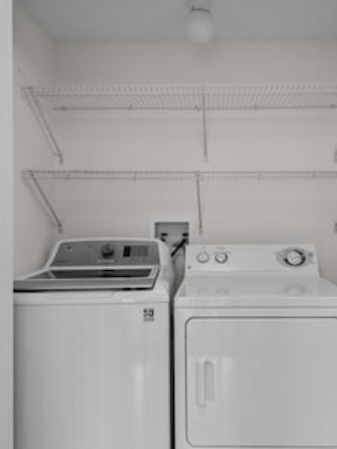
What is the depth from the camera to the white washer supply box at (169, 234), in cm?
276.8
